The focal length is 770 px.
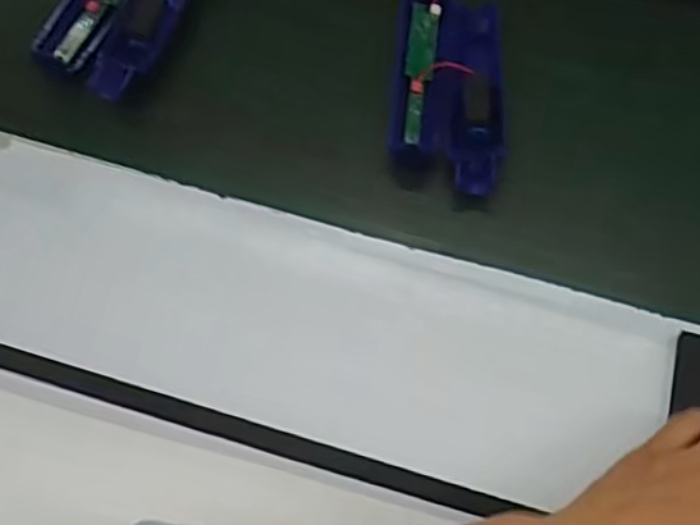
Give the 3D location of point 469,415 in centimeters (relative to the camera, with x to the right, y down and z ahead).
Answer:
(6.6, 8.5, 42.4)

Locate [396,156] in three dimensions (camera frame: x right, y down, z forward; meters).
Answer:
(0.031, -0.069, 0.506)

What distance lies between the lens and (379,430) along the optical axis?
0.430 m

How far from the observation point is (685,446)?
1.098 feet

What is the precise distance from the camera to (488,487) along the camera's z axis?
405 millimetres

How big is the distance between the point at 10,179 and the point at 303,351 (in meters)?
0.221

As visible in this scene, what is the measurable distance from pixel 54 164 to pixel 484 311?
0.951 feet

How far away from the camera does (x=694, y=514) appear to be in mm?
294

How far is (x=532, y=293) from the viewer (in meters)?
0.448

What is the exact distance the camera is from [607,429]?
15.86 inches

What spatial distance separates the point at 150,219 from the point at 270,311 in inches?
3.92

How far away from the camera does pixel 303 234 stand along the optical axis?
475 millimetres

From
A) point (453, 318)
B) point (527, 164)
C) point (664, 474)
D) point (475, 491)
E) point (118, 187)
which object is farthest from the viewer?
point (527, 164)

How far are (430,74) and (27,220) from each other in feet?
0.916

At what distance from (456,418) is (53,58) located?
1.252 feet

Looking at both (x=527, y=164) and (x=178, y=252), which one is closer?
(x=178, y=252)

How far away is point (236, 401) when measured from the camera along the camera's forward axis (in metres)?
0.449

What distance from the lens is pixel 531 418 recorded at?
1.367ft

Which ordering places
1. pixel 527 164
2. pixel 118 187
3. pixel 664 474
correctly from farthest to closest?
pixel 527 164 → pixel 118 187 → pixel 664 474

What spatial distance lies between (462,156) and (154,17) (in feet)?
0.817

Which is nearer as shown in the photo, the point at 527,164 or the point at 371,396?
the point at 371,396

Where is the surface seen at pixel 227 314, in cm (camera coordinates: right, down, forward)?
(-7.2, 3.1, 46.9)
